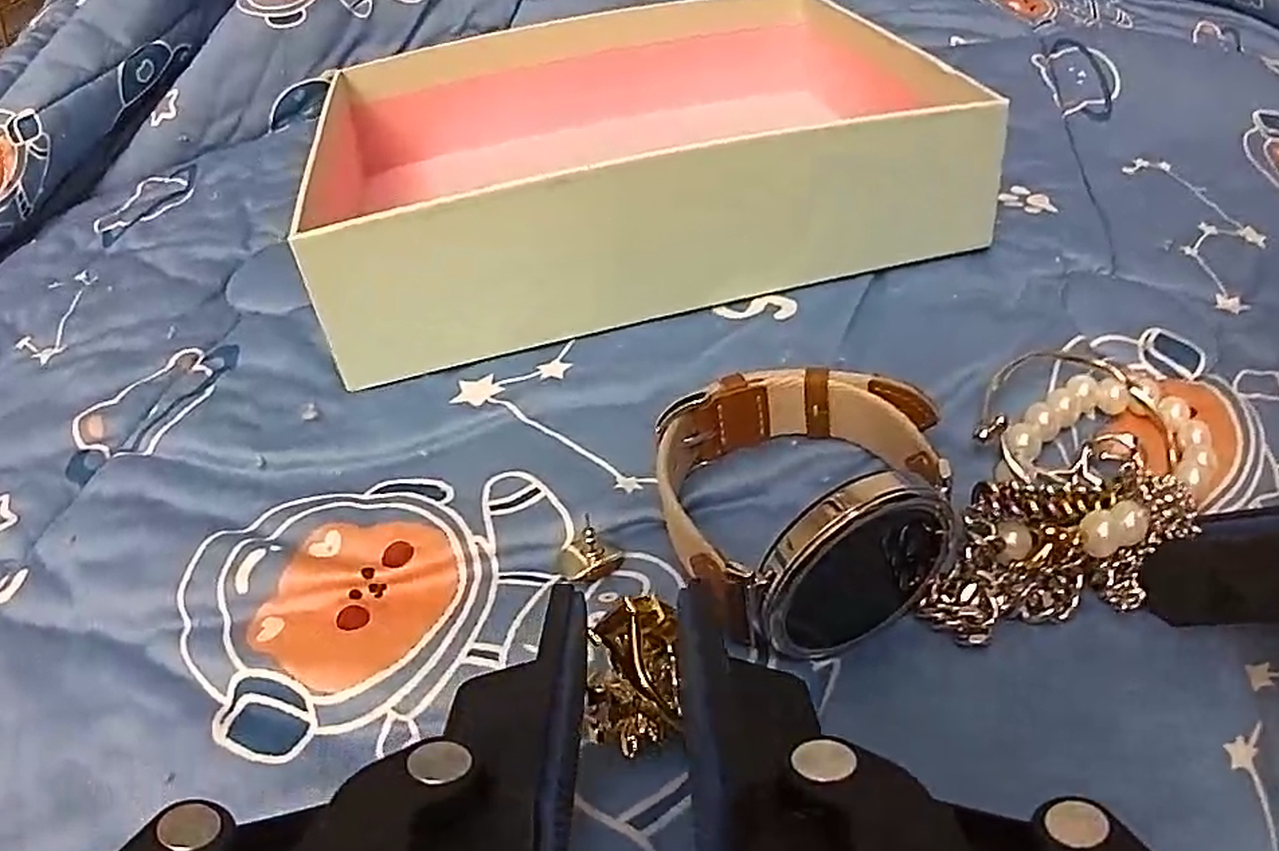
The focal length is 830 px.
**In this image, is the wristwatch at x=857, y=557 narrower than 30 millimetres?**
No

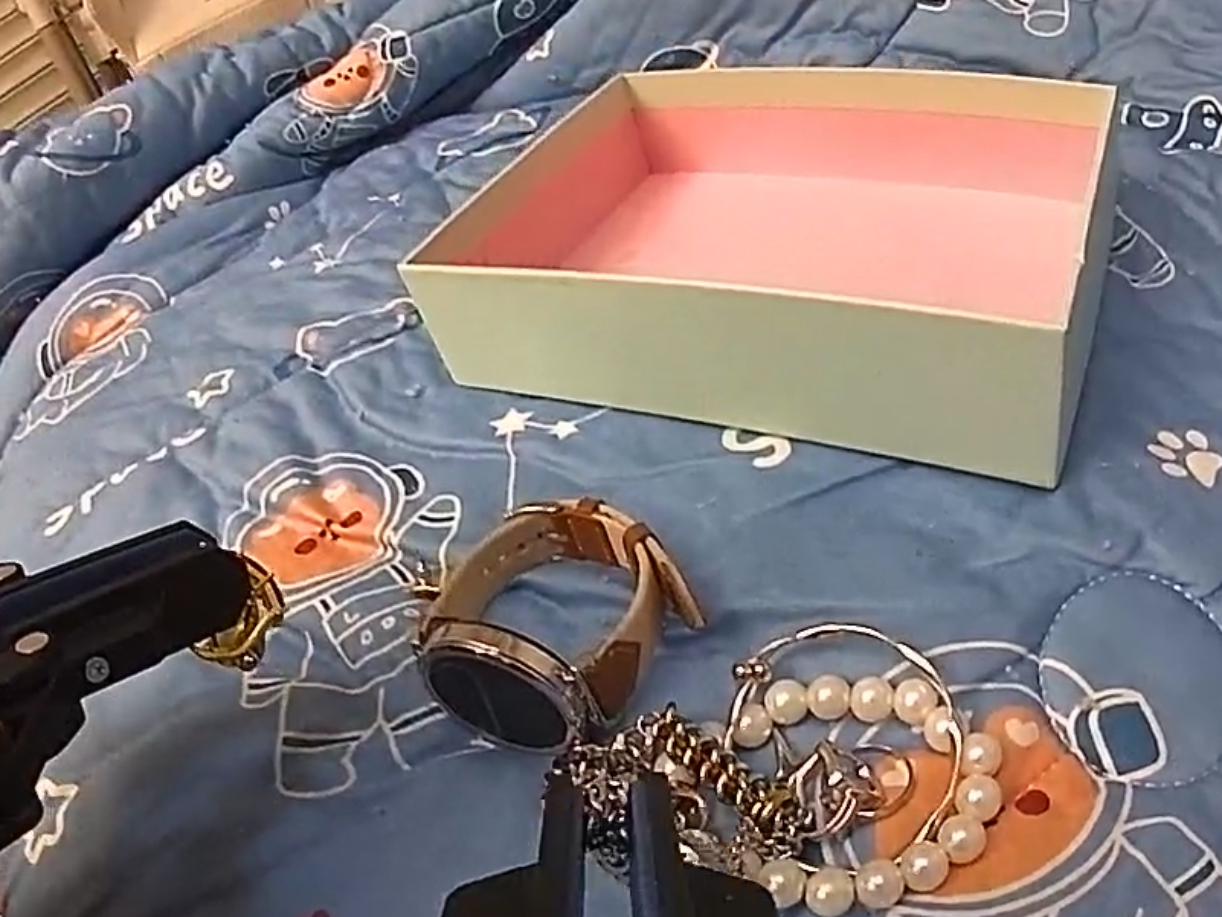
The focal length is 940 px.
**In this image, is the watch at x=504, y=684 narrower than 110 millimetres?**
Yes

